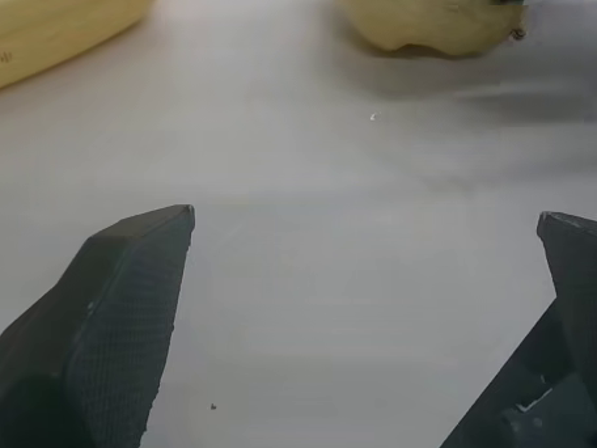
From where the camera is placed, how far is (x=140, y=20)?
0.695ft

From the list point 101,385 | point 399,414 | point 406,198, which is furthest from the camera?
point 406,198

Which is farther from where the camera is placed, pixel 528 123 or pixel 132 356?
pixel 528 123

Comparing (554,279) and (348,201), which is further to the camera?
(348,201)

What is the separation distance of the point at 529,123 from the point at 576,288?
0.124 m

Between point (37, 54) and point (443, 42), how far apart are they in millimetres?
149

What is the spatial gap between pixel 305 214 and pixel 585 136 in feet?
0.376

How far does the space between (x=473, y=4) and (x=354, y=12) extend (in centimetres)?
4.5

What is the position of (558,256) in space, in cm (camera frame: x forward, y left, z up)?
(9.0, -4.7, -0.6)

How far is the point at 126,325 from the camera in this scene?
72 mm

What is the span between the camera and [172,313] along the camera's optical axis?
0.090 m

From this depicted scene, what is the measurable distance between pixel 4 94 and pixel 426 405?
173 millimetres

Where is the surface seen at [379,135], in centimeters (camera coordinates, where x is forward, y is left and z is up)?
(18.3, -2.9, 3.2)

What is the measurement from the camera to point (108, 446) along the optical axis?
0.069 m

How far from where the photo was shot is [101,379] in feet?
0.220

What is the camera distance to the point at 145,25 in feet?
0.692

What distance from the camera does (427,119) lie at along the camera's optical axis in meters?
0.188

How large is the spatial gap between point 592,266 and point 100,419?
0.244ft

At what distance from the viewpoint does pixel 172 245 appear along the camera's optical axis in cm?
9.2

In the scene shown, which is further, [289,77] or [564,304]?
[289,77]

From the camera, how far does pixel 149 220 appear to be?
3.52 inches

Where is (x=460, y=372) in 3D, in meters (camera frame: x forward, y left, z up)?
(0.137, -0.043, -0.040)

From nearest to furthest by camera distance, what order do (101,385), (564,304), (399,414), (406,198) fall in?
1. (101,385)
2. (564,304)
3. (399,414)
4. (406,198)
